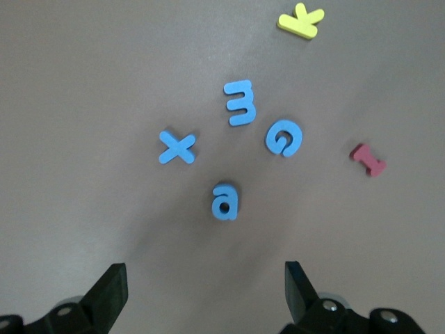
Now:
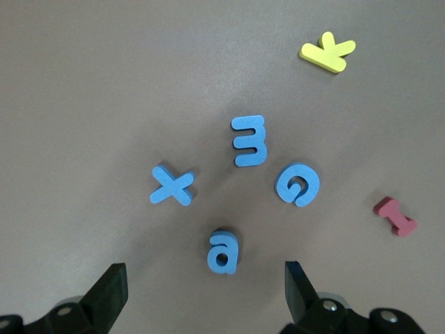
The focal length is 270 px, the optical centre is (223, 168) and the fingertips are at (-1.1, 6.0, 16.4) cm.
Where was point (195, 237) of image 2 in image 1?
[199, 191]
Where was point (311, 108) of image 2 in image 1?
[290, 71]
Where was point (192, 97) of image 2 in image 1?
[188, 68]
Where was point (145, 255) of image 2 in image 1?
[158, 211]
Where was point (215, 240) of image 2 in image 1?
[217, 191]
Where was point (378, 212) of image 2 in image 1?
[353, 157]
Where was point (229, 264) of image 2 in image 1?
[231, 211]
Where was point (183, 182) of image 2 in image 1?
[187, 143]
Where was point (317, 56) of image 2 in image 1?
[292, 25]
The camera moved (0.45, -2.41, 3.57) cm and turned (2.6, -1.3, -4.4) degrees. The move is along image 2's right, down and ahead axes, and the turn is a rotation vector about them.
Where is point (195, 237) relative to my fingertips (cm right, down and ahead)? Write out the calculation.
In image 1: (199, 191)
Lens distortion: small
With the camera's turn undone = (199, 191) rotated by (-2.6, 1.3, 4.4) degrees = (203, 202)
Shift in y = 202 − 237 = -35 px
Pixels from centre = 202 − 168 = 34 px
Depth = (focal length × move down − pixels from centre × move ahead) / shift = (270 × (-2.41) − 34 × 3.57) / (-35) = (-650.7 − 121.38) / (-35) = -772.08 / (-35) = 22.1 cm
Right of the camera = (x − centre x) × depth / focal length = (195 − 223) × 22.1 / 270 = -2.3 cm
Down from the camera = (y − centre y) × depth / focal length = (237 − 168) × 22.1 / 270 = 5.6 cm
Offset = (right, down, depth) − fingertips = (-2.3, 5.6, 22.1) − (-1.1, 6.0, 16.4) = (-1.2, -0.4, 5.7) cm
Between the fingers? no
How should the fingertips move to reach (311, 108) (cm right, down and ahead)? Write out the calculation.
In image 1: (290, 71)
Lens distortion: small
With the camera's turn undone = (290, 71) rotated by (-2.6, 1.3, 4.4) degrees = (302, 90)
Shift in y = 90 − 108 = -18 px
Pixels from centre = 90 − 168 = -78 px
Depth = (focal length × move down − pixels from centre × move ahead) / shift = (270 × (-2.41) − (-78) × 3.57) / (-18) = (-650.7 − (-278.46)) / (-18) = -372.24 / (-18) = 20.7 cm
Right of the camera = (x − centre x) × depth / focal length = (311 − 223) × 20.7 / 270 = 6.7 cm
Down from the camera = (y − centre y) × depth / focal length = (108 − 168) × 20.7 / 270 = -4.6 cm
Offset = (right, down, depth) − fingertips = (6.7, -4.6, 20.7) − (-1.1, 6.0, 16.4) = (7.8, -10.6, 4.3) cm
Between the fingers? no
